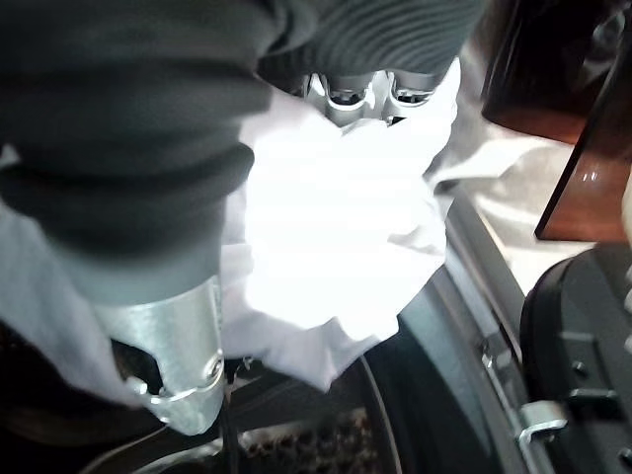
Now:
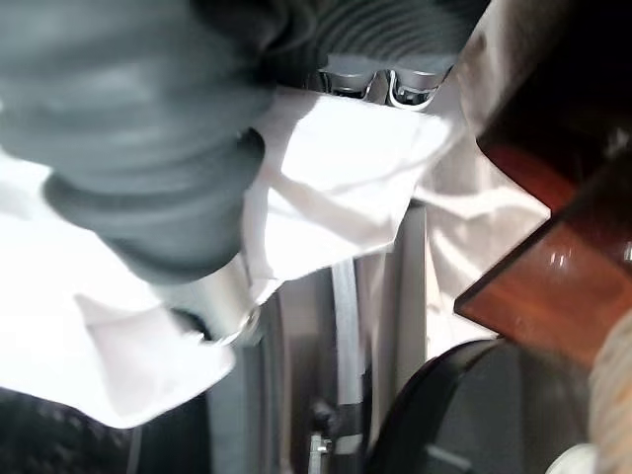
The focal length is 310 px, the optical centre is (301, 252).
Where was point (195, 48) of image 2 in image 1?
on the gripper
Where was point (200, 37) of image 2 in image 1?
on the gripper
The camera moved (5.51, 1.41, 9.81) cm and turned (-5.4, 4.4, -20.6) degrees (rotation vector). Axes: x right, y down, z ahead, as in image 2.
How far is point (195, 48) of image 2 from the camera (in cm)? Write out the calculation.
Same point in image 1: it moves with the camera, so can't triangulate
Depth by eye ~ 4.6 cm
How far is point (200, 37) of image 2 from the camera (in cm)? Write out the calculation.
Same point in image 1: it moves with the camera, so can't triangulate
Depth by eye ~ 4.5 cm
